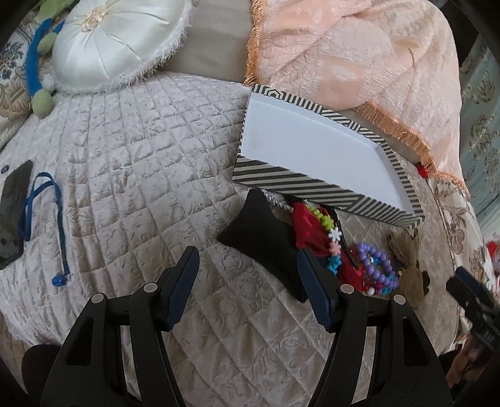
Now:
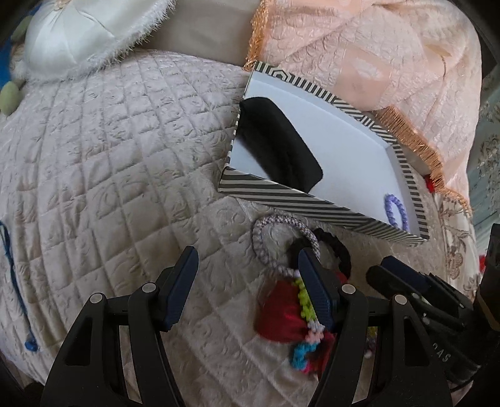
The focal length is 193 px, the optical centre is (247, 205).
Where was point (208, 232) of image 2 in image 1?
[226, 184]
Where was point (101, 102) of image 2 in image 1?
[137, 108]
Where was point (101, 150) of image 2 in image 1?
[143, 138]
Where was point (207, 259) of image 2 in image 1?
[226, 199]
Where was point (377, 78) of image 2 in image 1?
[352, 79]
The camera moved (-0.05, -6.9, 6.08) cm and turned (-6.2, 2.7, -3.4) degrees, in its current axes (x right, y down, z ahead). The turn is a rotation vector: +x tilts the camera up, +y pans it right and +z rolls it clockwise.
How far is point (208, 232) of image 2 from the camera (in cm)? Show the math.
Match in image 1: (226, 184)
Lens distortion: small
Without the rotation = (226, 184) rotated by (6.2, -2.7, 3.4) degrees = (218, 161)
Shift in y = 161 − 232 = -71 px
Pixels from centre = 161 − 205 = -44 px
Depth = (focal length × move down − pixels from centre × move ahead) ÷ shift = (193 × (-6.9) − (-44) × 6.08) ÷ (-71) = (-1331.7 − (-267.52)) ÷ (-71) = -1064.18 ÷ (-71) = 15.0 cm
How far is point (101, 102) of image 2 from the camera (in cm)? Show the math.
Match in image 1: (137, 108)
Lens distortion: too large to triangulate
Depth by eye ≈ 16.7 cm
